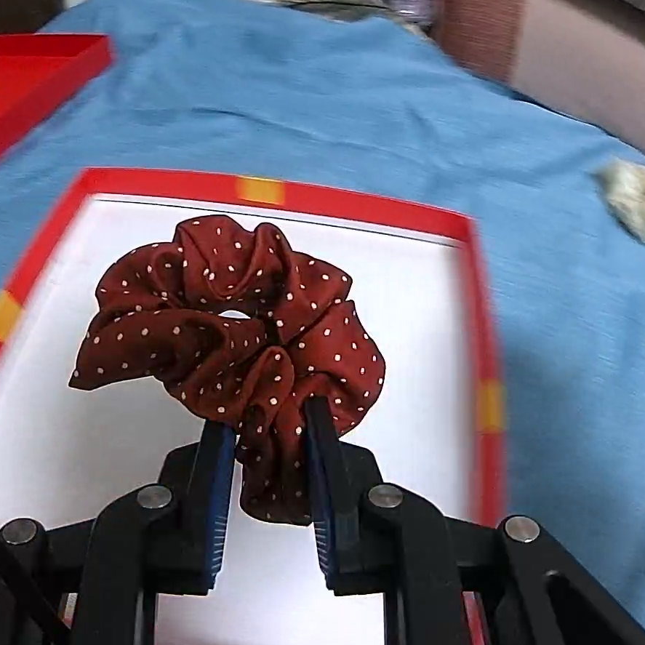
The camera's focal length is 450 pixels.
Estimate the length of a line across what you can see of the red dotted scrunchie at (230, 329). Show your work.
Physical size ≈ 8.4 cm
Edges: (109, 267), (350, 430)
Apparent size = sqrt((350 - 109)^2 + (430 - 267)^2) = 291 px
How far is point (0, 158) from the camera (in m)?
0.336
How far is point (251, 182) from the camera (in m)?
0.275
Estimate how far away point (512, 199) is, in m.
0.320
